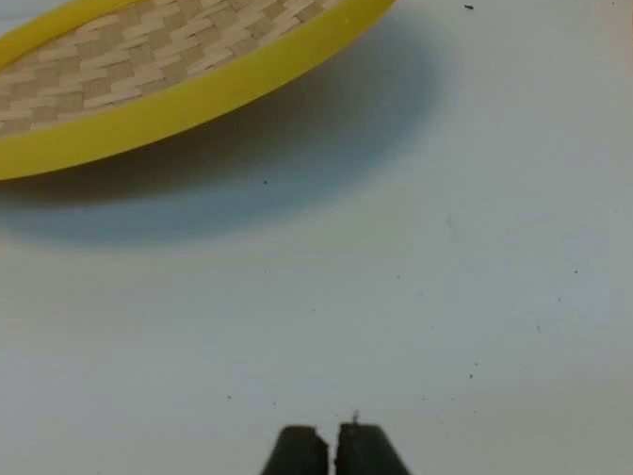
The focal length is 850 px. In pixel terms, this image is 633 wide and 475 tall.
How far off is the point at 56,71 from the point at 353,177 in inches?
7.56

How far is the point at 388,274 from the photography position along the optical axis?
1.139 feet

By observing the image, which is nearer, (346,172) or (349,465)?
(349,465)

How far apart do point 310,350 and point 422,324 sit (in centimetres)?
4.4

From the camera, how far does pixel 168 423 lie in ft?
0.97

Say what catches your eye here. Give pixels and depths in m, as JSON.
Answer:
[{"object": "bare white table", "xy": [233, 321], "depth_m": 0.333}]

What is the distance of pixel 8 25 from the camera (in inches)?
22.08

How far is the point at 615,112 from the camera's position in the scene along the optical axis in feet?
1.41

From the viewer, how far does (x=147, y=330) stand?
33.2 cm

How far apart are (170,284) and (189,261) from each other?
0.01 metres

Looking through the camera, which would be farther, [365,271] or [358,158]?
[358,158]

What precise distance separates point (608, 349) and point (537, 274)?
0.04m

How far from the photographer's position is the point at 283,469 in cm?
9.9

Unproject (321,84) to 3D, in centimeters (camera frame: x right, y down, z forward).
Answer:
(0.3, -8.4, 47.1)

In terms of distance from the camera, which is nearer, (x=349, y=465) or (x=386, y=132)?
(x=349, y=465)

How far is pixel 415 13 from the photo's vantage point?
1.732 ft

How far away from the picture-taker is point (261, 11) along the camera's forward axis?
0.47m

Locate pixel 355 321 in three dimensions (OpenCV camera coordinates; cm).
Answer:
(1.5, 3.3, 32.8)
